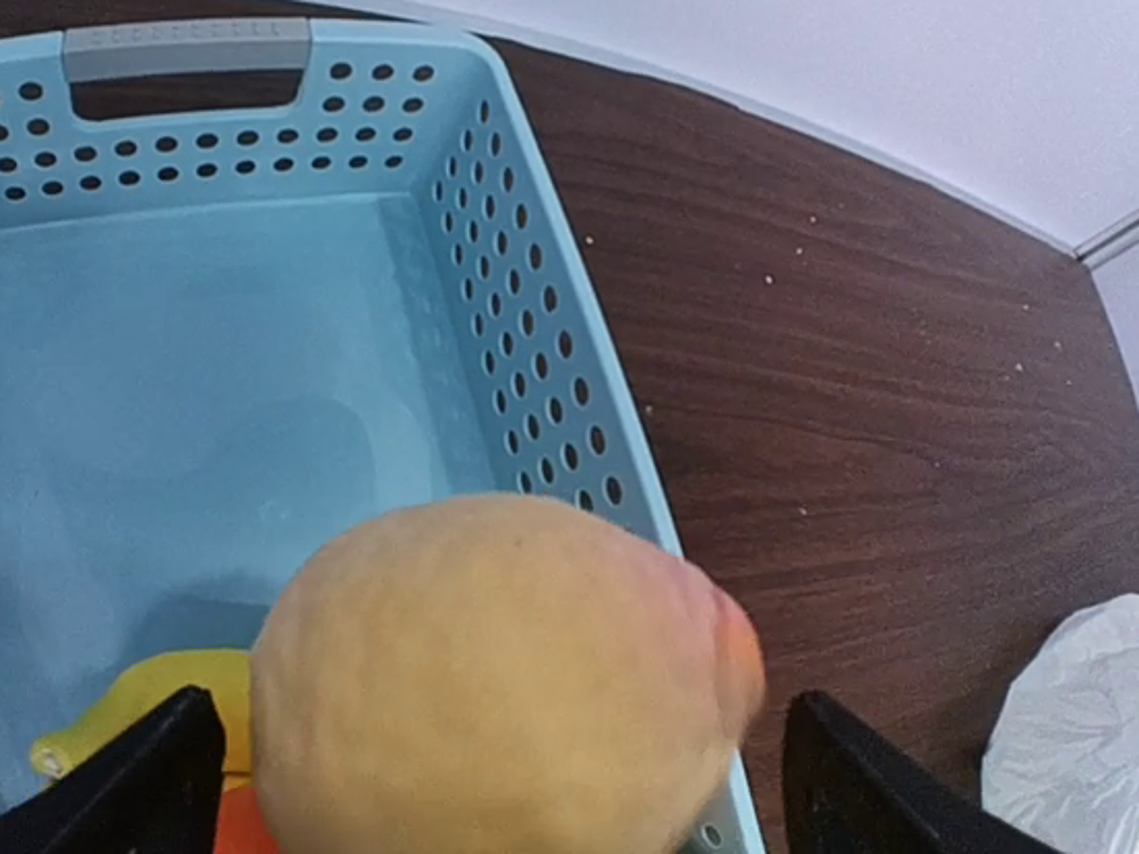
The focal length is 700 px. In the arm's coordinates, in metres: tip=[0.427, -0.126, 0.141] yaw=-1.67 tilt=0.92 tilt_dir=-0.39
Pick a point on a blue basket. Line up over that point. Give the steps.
Blue basket: at (187, 172)
Spot straight below the gripper: (502, 738)
Offset right in the image ≈ -0.085 m
Offset up in the image ≈ 0.174 m
Image right, in the arm's axes = (cos(yaw), sin(yaw)) = (cos(-1.67), sin(-1.67)) = (-0.099, -0.995)
Image up, in the arm's axes = (-sin(yaw), cos(yaw)) = (0.995, -0.099)
Move = offset right × image right + offset up × image up = -0.085 × (-0.099, -0.995) + 0.174 × (0.995, -0.099) = (0.182, 0.067) m
New position = tip + move = (0.427, -0.126) + (0.182, 0.067) = (0.609, -0.059) m
Distance to move = √(0.182² + 0.067²) = 0.194 m
Already lined up (within 0.02 m)? 0.194 ≥ 0.02, so no
